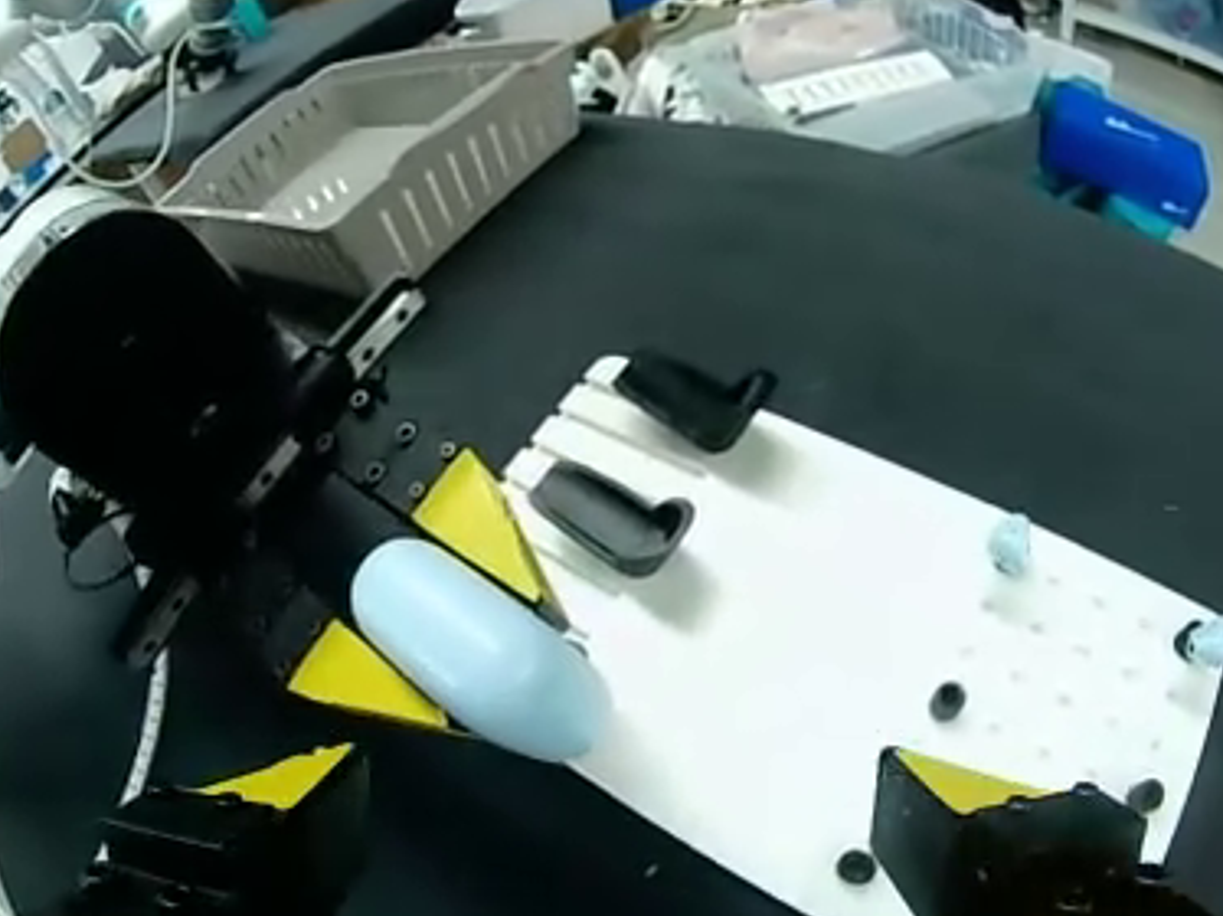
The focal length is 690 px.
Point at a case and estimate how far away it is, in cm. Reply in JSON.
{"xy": [485, 646], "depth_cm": 11.1}
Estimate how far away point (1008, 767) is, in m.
0.185
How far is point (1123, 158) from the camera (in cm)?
84.8
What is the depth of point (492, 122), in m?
0.401
